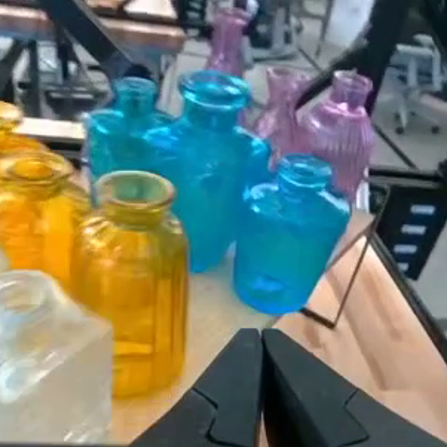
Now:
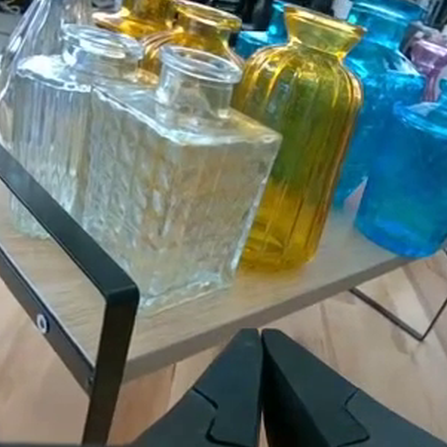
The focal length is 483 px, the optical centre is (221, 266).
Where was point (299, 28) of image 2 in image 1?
[116, 202]
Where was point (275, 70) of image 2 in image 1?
[101, 246]
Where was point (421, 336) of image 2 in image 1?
[332, 323]
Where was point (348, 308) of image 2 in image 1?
hidden
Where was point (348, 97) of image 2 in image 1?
[176, 249]
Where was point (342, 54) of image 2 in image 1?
[162, 211]
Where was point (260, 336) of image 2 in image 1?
on the gripper
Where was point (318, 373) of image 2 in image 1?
on the gripper
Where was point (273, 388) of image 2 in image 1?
on the gripper
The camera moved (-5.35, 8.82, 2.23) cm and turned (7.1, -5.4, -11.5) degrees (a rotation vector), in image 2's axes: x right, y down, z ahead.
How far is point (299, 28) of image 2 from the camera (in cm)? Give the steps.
Same point in image 1: (116, 202)
Lens distortion: small
Without the rotation = (116, 202) rotated by (-7.1, 5.4, 11.5) degrees = (172, 248)
Shift in y = 248 - 28 = 220 px
Pixels from centre = 248 - 266 = -18 px
Depth = (focal length × move down - pixels from centre × move ahead) / shift = (483 × 8.82 - (-18) × 2.23) / 220 = (4260.06 - (-40.14)) / 220 = 4300.2 / 220 = 19.5 cm
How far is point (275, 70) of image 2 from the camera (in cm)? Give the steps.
Same point in image 1: (101, 246)
Lens distortion: small
Without the rotation = (101, 246) rotated by (-7.1, 5.4, 11.5) degrees = (148, 287)
Shift in y = 287 - 70 = 217 px
Pixels from centre = 287 - 266 = 21 px
Depth = (focal length × move down - pixels from centre × move ahead) / shift = (483 × 8.82 - 21 × 2.23) / 217 = (4260.06 - 46.83) / 217 = 4213.23 / 217 = 19.4 cm
